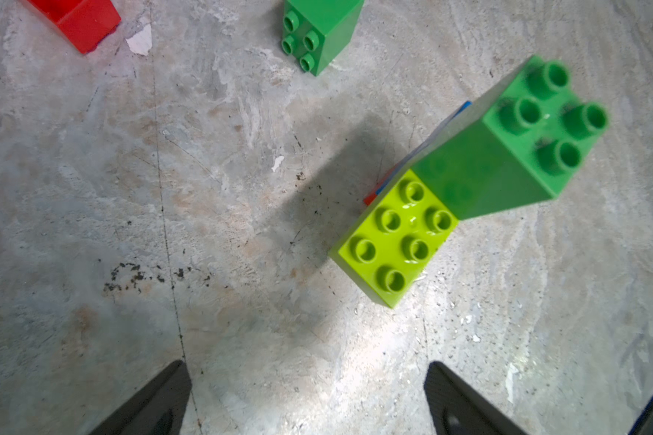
Sideways and up-down adjustment to point the claw at the small red lego brick located at (87, 19)?
a. 12.3 cm left, 12.2 cm down
b. 12.3 cm right, 12.2 cm up
c. 12.3 cm left, 12.2 cm up
d. 12.3 cm right, 12.2 cm down
c
For the TCP to reach the green brick located at (513, 149), what translation is needed in the TCP frame?
a. 5.9 cm right, 7.4 cm down, 1.1 cm forward
b. 5.9 cm left, 7.4 cm up, 1.1 cm forward
c. 5.9 cm right, 7.4 cm up, 1.1 cm forward
d. 5.9 cm left, 7.4 cm down, 1.1 cm forward
c
Question for the scene: gripper goes 5.5 cm ahead in its facing direction — is the small red lego brick located at (87, 19) still beyond it?
a. No
b. Yes
b
